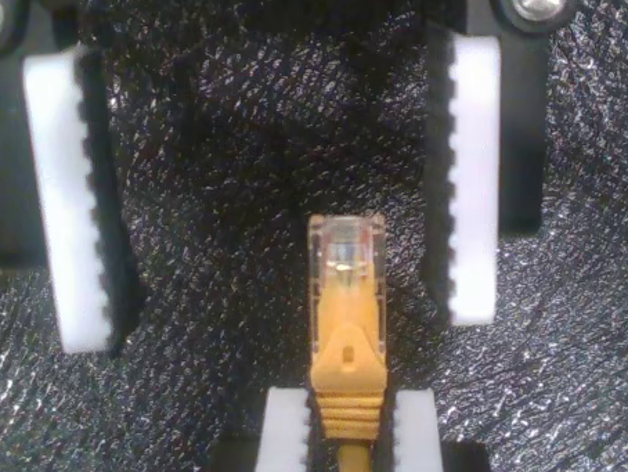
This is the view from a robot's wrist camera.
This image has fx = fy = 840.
<question>From this vantage point, how far off is the point at (399, 184)?</question>
<answer>The point at (399, 184) sits about 38.1 centimeters away.</answer>
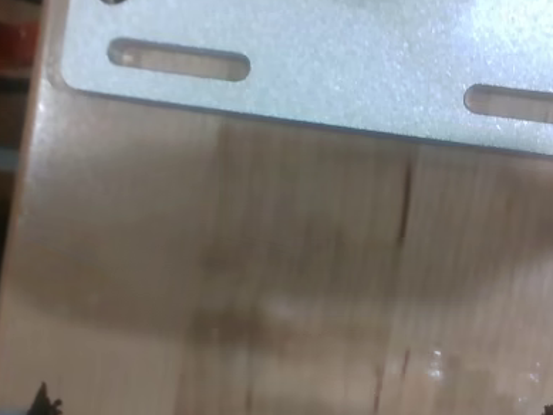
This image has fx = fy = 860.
<question>From this vantage point, how far off is the point at (253, 400)?</question>
<answer>The point at (253, 400) sits about 18.6 centimeters away.</answer>
